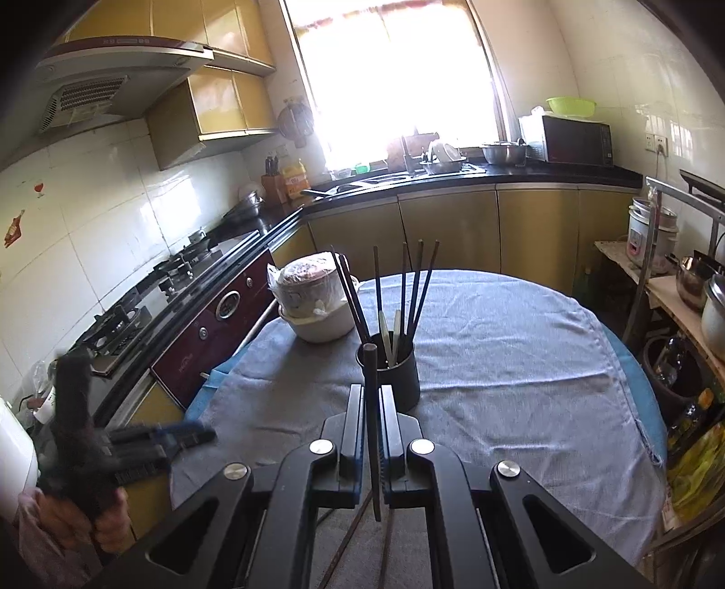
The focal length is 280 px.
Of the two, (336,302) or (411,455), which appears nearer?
(411,455)

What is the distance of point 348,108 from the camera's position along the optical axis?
1364mm

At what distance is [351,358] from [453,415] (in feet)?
0.752

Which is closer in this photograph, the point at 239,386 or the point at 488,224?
the point at 239,386

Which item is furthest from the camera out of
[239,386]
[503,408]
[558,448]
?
[239,386]

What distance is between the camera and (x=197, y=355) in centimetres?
57.5

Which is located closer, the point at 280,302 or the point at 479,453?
the point at 479,453

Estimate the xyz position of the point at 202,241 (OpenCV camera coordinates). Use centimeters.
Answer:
(-61.9, -29.2, 88.7)

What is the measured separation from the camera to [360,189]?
3.845 ft

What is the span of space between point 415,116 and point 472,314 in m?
1.464

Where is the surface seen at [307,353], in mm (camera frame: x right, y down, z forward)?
(-125, 72, 576)

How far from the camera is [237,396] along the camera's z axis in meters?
0.511

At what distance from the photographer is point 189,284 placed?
2.121 feet

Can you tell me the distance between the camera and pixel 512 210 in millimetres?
1011

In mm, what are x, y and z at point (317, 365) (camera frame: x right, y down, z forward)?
(-97, 91, 535)

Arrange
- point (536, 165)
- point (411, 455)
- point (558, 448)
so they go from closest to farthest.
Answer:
1. point (411, 455)
2. point (558, 448)
3. point (536, 165)

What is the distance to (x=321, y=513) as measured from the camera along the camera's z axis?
29.2cm

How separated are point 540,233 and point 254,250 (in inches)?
46.09

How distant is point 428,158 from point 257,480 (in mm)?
1461

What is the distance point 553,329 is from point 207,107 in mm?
1483

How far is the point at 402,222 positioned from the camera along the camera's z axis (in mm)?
1147

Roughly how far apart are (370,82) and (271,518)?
1.899 meters

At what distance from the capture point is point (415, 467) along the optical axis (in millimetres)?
75
